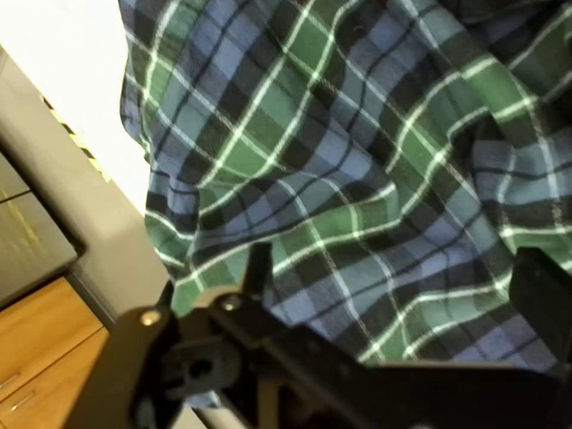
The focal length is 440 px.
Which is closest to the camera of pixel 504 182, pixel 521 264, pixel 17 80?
pixel 521 264

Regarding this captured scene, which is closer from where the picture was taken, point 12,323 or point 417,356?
point 417,356

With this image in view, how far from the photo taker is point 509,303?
11.15 inches

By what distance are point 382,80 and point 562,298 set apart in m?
0.17

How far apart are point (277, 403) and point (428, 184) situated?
0.20 meters

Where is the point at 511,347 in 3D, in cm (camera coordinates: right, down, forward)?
(15.3, 9.0, 28.7)

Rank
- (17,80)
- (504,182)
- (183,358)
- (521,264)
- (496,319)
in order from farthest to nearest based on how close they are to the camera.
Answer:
(17,80), (496,319), (504,182), (521,264), (183,358)

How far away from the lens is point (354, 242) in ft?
0.94

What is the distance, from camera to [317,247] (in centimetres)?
28.1

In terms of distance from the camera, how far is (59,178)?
2.29m

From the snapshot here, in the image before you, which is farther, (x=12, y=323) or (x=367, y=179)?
(x=12, y=323)

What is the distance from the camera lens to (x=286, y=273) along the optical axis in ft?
0.94

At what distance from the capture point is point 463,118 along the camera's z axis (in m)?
0.26

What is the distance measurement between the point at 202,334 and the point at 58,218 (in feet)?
8.61

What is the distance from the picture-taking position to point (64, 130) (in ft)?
6.98

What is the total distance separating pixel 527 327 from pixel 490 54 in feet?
0.59

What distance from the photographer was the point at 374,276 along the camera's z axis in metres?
0.28

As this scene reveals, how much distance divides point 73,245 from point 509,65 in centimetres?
256.1

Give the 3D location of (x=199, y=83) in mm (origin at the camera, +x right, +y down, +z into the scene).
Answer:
(-53, -82, 277)

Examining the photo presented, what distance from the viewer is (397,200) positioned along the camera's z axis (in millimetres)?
293

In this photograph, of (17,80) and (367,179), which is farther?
(17,80)

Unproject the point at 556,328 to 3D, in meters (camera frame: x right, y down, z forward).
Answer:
(0.082, 0.035, 0.128)

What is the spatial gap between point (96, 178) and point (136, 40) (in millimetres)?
2039
